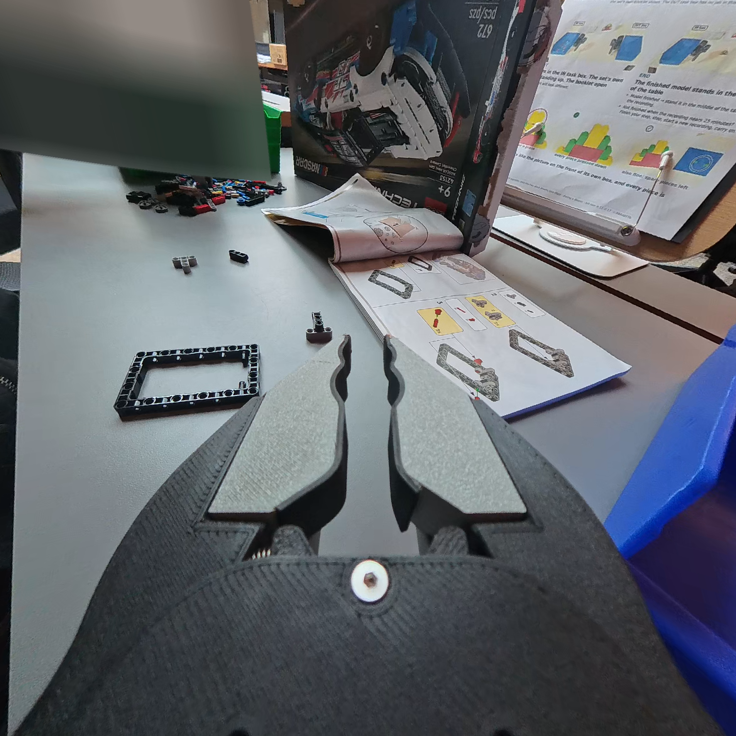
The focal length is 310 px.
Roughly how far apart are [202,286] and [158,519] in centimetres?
31.1

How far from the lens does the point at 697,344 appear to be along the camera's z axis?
1.104ft

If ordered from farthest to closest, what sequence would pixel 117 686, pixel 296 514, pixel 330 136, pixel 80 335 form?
pixel 330 136 > pixel 80 335 > pixel 296 514 > pixel 117 686

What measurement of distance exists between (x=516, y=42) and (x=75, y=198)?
588mm

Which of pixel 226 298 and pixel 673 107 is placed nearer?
pixel 226 298

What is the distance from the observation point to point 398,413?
0.293 feet

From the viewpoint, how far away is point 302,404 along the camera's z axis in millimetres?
92

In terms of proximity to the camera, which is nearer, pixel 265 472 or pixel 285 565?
pixel 285 565

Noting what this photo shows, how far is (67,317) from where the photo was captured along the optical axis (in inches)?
10.42

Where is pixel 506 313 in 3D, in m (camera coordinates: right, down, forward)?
(0.148, -0.058, 0.333)

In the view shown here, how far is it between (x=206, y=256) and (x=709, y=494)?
0.495 meters

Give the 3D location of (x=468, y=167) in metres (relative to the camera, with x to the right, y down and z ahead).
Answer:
(0.129, -0.257, 0.399)

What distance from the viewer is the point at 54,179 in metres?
0.496

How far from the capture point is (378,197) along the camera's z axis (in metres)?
0.522

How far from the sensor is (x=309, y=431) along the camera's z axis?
3.27 inches

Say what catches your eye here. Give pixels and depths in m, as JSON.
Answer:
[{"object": "blue bin", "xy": [679, 478], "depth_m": 0.105}, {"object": "open instruction booklet", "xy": [459, 317], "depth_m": 0.318}, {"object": "grey connector", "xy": [184, 262], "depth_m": 0.338}, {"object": "upright set box", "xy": [391, 97], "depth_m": 0.441}, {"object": "small black beam", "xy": [238, 255], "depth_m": 0.360}]

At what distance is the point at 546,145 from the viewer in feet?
1.397

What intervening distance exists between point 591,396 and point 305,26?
66.0cm
